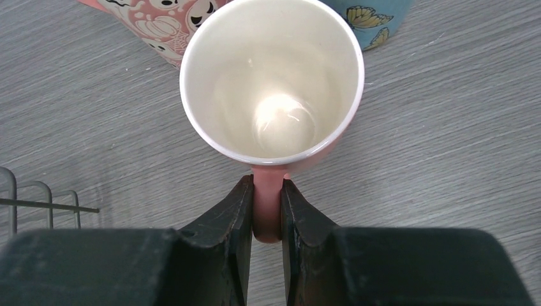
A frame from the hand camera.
How far does the hand have to reach forward to get level with the plain salmon mug near column 273, row 66?
The remaining forward travel before the fingers are even with the plain salmon mug near column 273, row 66 is 0.056 meters.
Give me the side offset to the dish rack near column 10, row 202, measured from the fingertips.
With respect to the gripper tips, the lateral displacement of the dish rack is 0.148 meters left.
The plain salmon mug near column 273, row 66 sideways from the fingers: how far?
The lateral shift required before the jaws line up with the plain salmon mug near column 273, row 66 is 0.004 meters right.
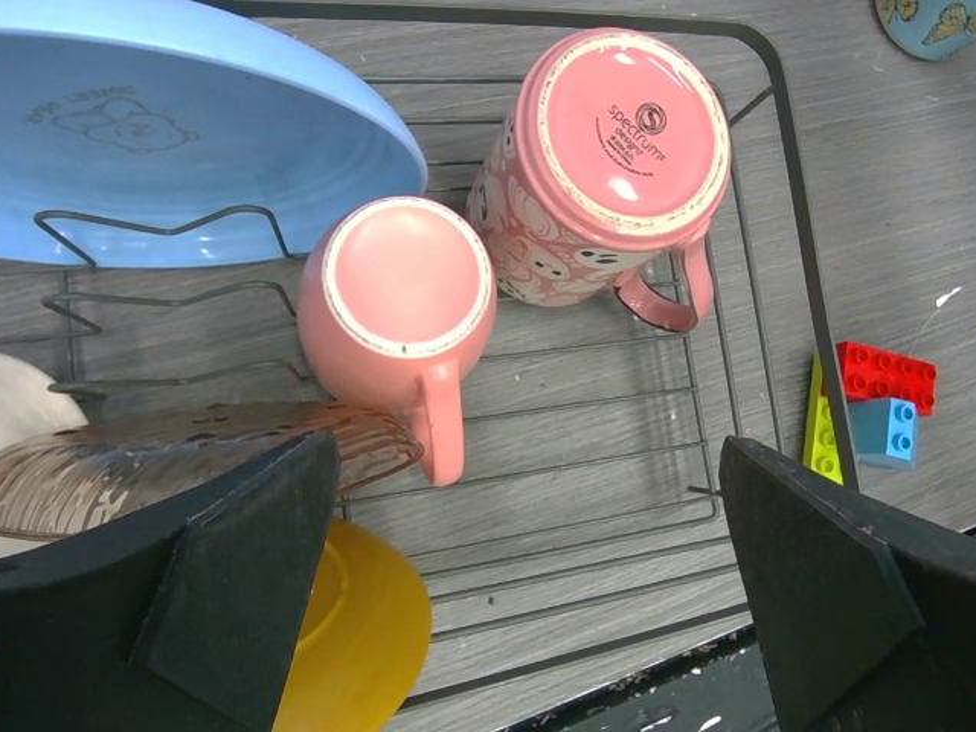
How far does the hand have to reach forward to get level with the salmon mug near column 598, row 189?
The remaining forward travel before the fingers are even with the salmon mug near column 598, row 189 is 0.120 meters.
Give me the side offset to the yellow plate near column 365, row 632, measured from the fingertips.
With respect to the gripper tips, the lateral displacement of the yellow plate near column 365, row 632 is 0.057 meters left.
The dish rack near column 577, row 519 sideways from the fingers: how far?
The lateral shift required before the jaws line up with the dish rack is 0.025 meters right.
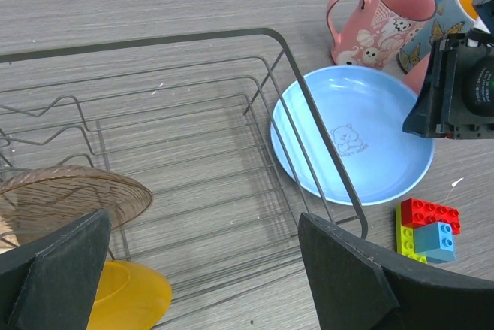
How far does the hand have to reach forward to get level with the yellow dish near column 134, row 293?
The remaining forward travel before the fingers are even with the yellow dish near column 134, row 293 is 0.007 meters.
Give me the side offset to the brown translucent textured plate near column 43, row 198, measured from the fingertips.
With respect to the gripper tips, the lateral displacement of the brown translucent textured plate near column 43, row 198 is 0.119 meters left.
The yellow dish near column 134, row 293 sideways from the fingers: how far?
The lateral shift required before the jaws line up with the yellow dish near column 134, row 293 is 0.051 meters left.
